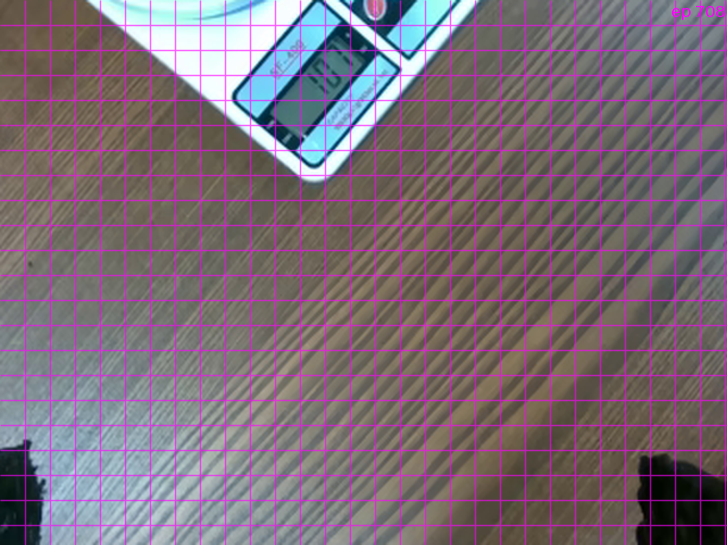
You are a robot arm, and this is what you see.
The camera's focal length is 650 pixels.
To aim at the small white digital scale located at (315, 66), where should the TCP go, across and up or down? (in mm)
That's 20 mm to the left and 17 mm up.
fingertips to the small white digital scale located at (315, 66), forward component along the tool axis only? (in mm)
256 mm ahead.
